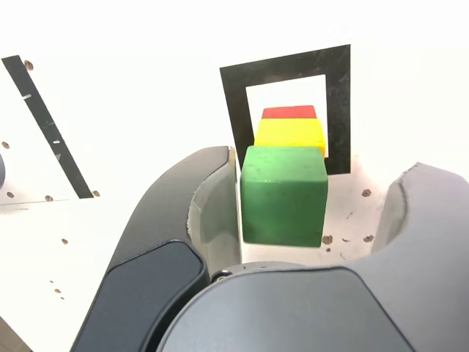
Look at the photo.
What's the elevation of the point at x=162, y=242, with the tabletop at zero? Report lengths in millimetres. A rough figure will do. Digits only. 179
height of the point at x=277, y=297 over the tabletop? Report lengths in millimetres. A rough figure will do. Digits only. 193
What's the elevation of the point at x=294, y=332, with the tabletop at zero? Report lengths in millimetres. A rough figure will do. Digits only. 199
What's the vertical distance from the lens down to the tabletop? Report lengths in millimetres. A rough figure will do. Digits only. 230
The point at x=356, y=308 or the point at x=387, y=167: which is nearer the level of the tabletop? point at x=387, y=167
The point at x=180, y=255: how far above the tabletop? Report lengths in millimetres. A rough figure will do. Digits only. 182
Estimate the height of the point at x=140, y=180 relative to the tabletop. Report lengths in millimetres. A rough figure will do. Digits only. 0
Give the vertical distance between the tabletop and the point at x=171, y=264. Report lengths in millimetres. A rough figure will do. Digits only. 185
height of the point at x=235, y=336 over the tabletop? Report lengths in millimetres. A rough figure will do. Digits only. 201
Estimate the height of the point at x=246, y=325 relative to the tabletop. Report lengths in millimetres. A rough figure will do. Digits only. 199
